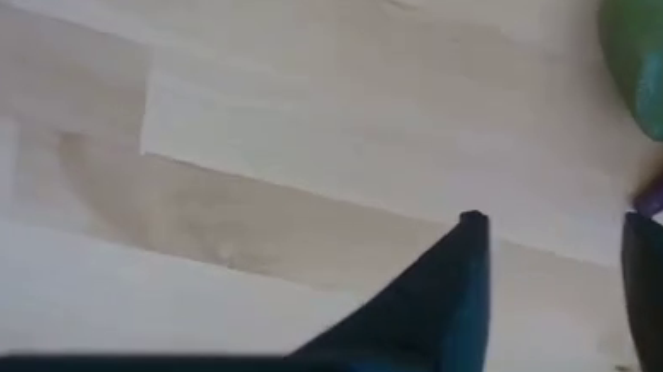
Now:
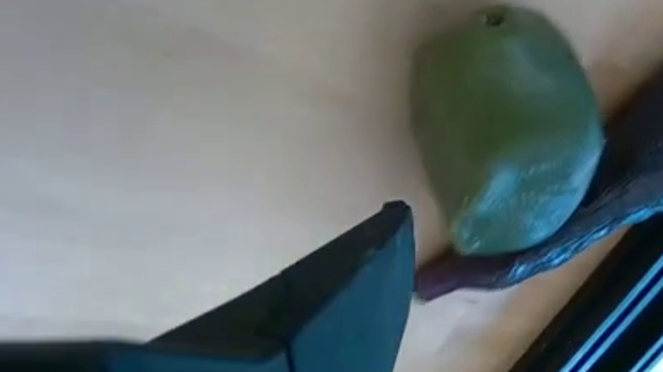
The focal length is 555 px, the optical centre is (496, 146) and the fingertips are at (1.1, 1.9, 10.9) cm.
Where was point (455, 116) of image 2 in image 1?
[620, 37]
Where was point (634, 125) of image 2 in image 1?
out of view
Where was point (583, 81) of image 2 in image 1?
out of view
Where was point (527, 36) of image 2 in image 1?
out of view
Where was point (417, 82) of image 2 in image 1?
[601, 32]
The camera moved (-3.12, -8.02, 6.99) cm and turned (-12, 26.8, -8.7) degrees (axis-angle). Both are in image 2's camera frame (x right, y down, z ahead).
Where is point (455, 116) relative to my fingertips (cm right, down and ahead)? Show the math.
In image 1: (620, 37)
Lens distortion: small
Corrected for the turn = (620, 37) rotated by (12, -26.8, 8.7) degrees = (381, -91)
Disparity in y = -91 − 116 = -207 px
Pixels from centre = -91 − 146 = -237 px
Depth = (focal length × move down − pixels from centre × move ahead) / disparity = (555 × (-8.02) − (-237) × 6.99) / (-207) = (-4451.1 − (-1656.63)) / (-207) = -2794.47 / (-207) = 13.5 cm
Right of the camera = (x − centre x) × depth / focal length = (455 − 496) × 13.5 / 555 = -1.0 cm
Down from the camera = (y − centre y) × depth / focal length = (116 − 146) × 13.5 / 555 = -0.7 cm
Offset = (right, down, depth) − fingertips = (-1.0, -0.7, 13.5) − (1.1, 1.9, 10.9) = (-2.1, -2.6, 2.6) cm
Would the fingertips close on that exact spot? no
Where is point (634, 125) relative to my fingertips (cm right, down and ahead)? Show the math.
In image 1: out of view, so can't triangulate
Depth ≈ 19.5 cm
Right of the camera = (x − centre x) × depth / focal length = (634 − 496) × 19.5 / 555 = 4.8 cm
Down from the camera = (y − centre y) × depth / focal length = (125 − 146) × 19.5 / 555 = -0.7 cm
Offset = (right, down, depth) − fingertips = (4.8, -0.7, 19.5) − (1.1, 1.9, 10.9) = (3.7, -2.6, 8.6) cm
Would the fingertips close on that exact spot? no
